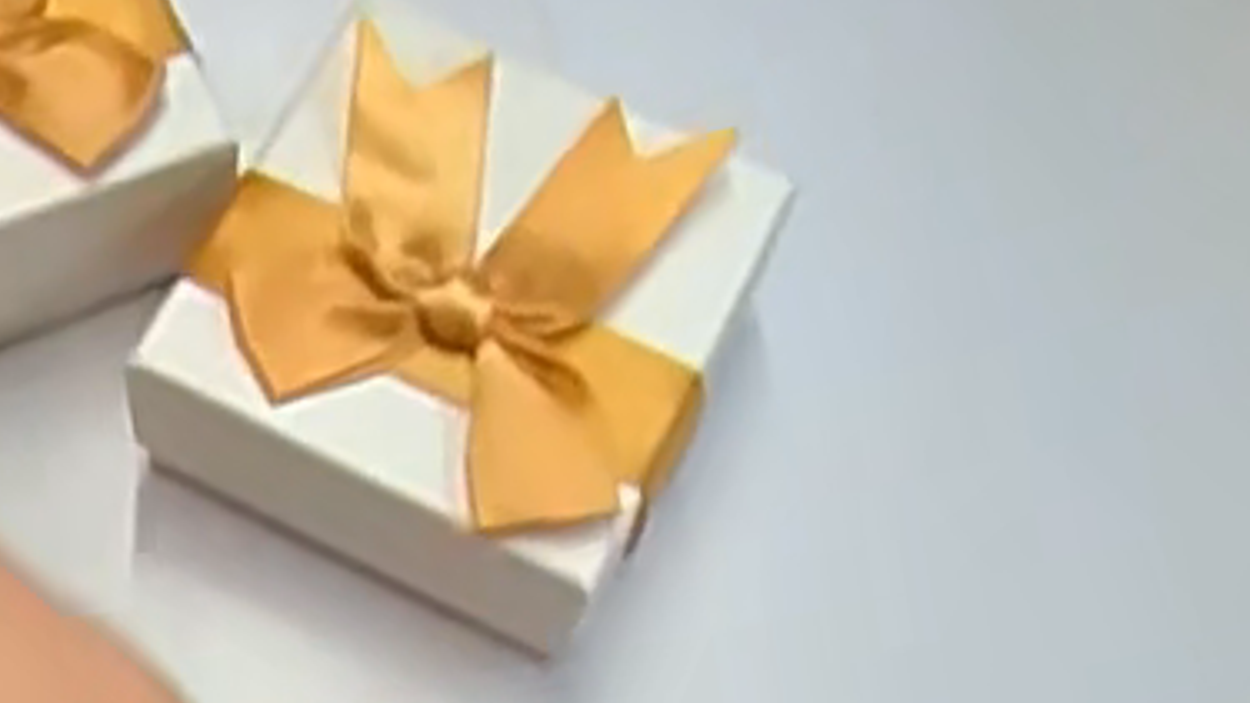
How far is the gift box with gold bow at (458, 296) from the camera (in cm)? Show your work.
Endpoints: (568, 85), (331, 558)
Real span ≈ 7.6 cm
Span in pixels = √((568 - 331)² + (558 - 85)²) = 529 px
Focal length ≈ 2090 px
Depth = focal length × real span / span in pixels = 2090 × 7.6 / 529 = 30.0 cm
